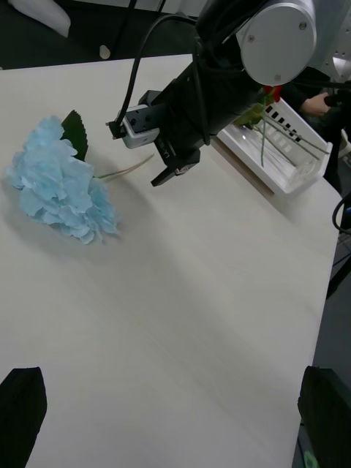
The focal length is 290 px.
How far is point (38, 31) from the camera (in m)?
1.81
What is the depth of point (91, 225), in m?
0.36
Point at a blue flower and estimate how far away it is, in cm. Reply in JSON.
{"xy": [49, 179], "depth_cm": 33.3}
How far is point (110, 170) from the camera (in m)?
0.48
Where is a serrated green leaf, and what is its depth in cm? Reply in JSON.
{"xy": [73, 127], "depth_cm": 37.5}
